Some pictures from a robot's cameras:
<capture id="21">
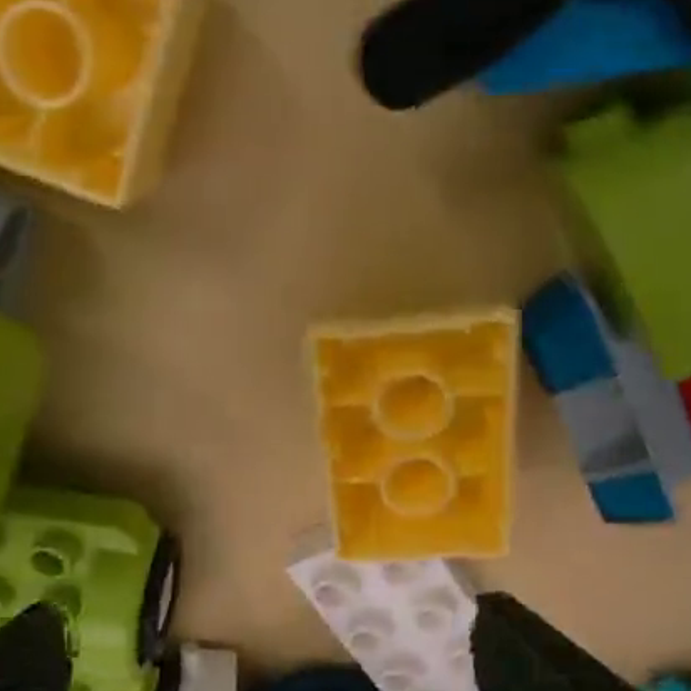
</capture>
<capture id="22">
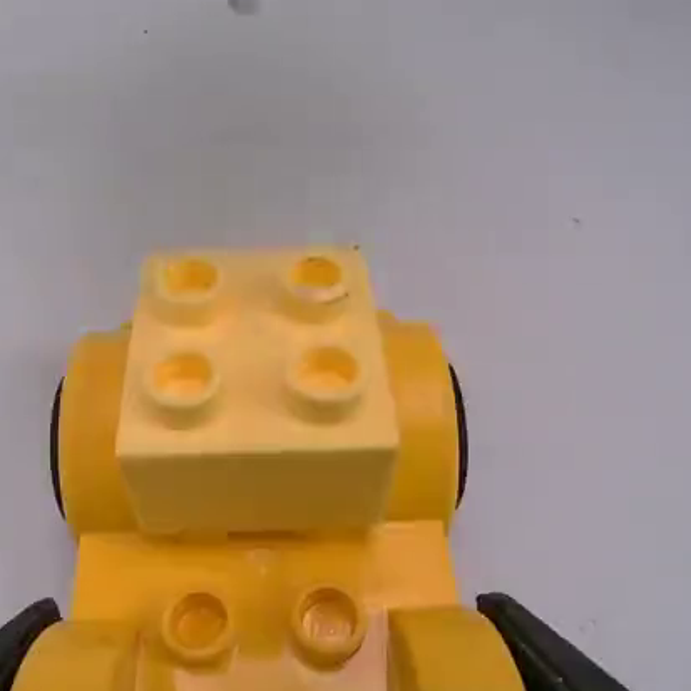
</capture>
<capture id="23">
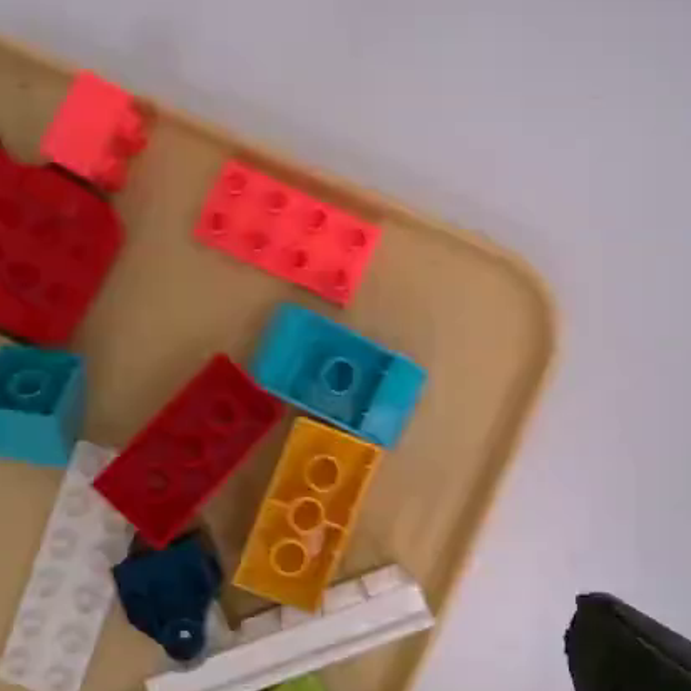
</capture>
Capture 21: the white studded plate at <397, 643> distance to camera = 157 millimetres
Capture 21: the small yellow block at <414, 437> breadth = 33 millimetres
